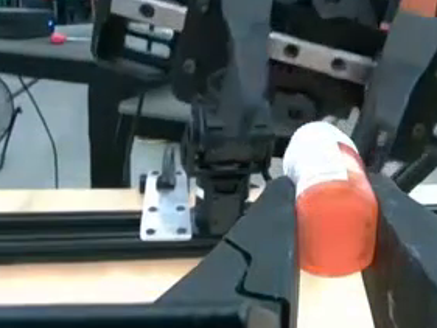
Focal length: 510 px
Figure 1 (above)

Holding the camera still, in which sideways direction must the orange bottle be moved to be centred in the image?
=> left
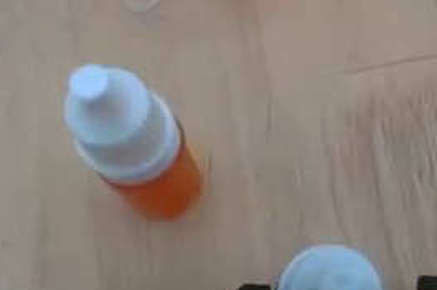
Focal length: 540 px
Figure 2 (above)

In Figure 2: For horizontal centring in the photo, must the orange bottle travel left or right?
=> right
